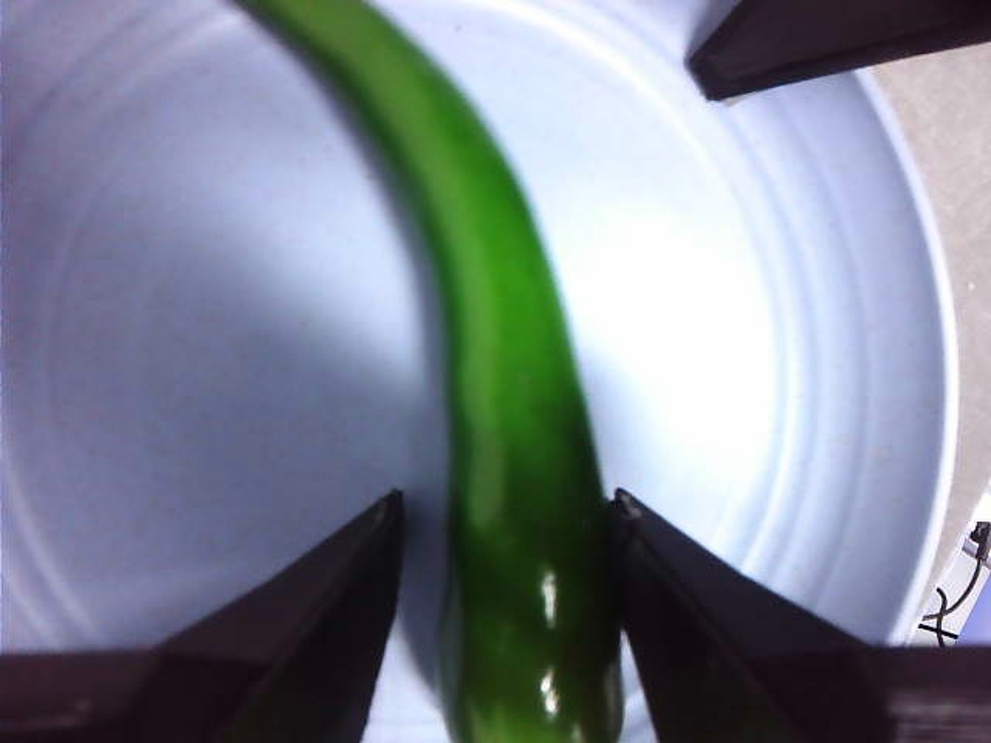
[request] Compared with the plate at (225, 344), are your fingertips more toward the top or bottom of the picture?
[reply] bottom
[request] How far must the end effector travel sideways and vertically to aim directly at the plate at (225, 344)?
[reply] left: 2.3 in, up: 1.0 in
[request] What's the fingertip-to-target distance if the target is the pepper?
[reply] 0.9 in
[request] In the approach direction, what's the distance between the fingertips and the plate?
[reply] 1.0 in
